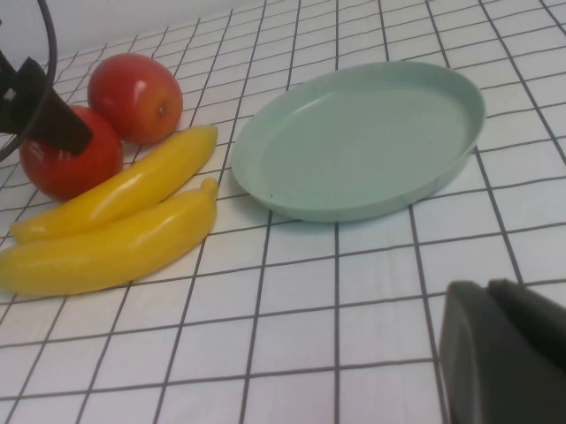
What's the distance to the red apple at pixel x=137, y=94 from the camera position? 45.8 cm
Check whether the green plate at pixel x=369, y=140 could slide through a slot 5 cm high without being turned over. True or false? true
